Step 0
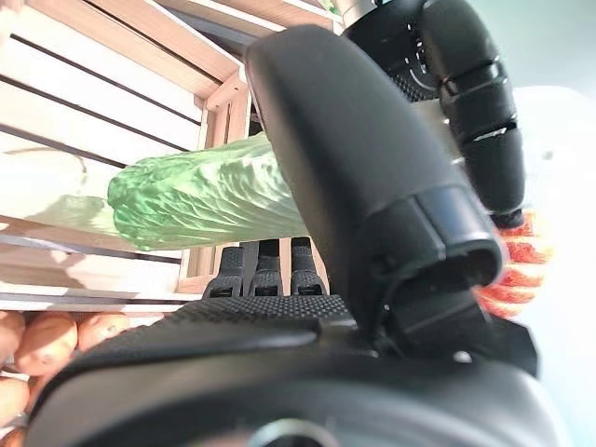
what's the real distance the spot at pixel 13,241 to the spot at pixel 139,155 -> 24.3 cm
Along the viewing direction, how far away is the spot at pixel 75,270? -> 44.4 cm
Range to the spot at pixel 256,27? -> 59.1 cm
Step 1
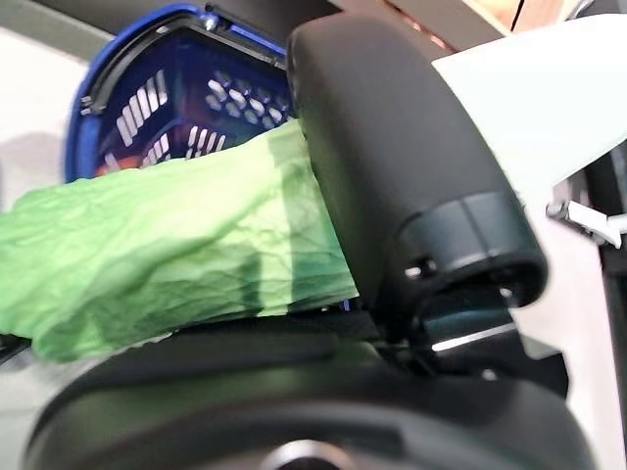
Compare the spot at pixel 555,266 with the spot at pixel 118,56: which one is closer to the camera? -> the spot at pixel 118,56
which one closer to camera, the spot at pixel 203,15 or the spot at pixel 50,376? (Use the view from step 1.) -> the spot at pixel 203,15
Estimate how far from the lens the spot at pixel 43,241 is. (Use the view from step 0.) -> 42.3 cm
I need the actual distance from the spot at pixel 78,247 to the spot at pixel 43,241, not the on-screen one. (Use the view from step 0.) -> 4.6 cm
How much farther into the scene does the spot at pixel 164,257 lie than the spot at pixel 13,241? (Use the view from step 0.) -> 14.5 cm
